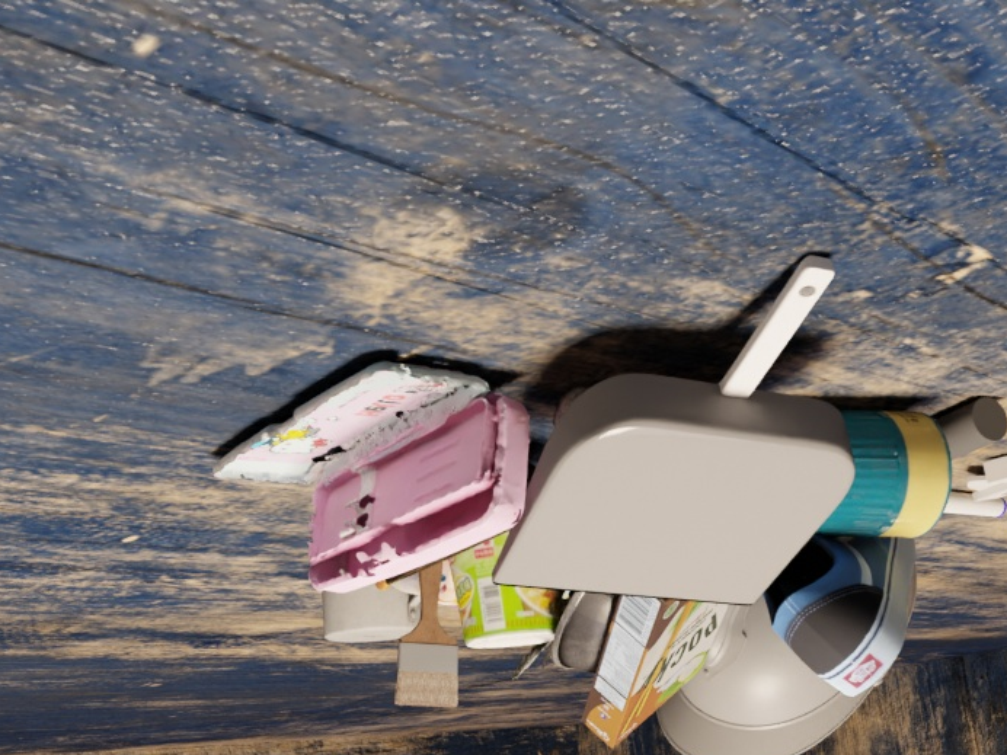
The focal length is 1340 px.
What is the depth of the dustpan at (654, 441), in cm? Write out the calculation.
Edges: (497, 580), (829, 262)
Actual span ≈ 23.6 cm
Apparent span = √((829 − 497)² + (580 − 262)²) = 460 px
Depth = focal length × actual span / apparent span = 1340 × 23.6 / 460 = 68.7 cm
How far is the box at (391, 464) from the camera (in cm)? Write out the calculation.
Edges: (216, 476), (528, 422)
Actual span ≈ 17.3 cm
Apparent span = √((528 − 216)² + (476 − 422)²) = 317 px
Depth = focal length × actual span / apparent span = 1340 × 17.3 / 317 = 73.1 cm
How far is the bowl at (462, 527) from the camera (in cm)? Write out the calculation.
Edges: (406, 558), (525, 492)
Actual span ≈ 8.5 cm
Apparent span = √((525 − 406)² + (558 − 492)²) = 136 px
Depth = focal length × actual span / apparent span = 1340 × 8.5 / 136 = 83.8 cm
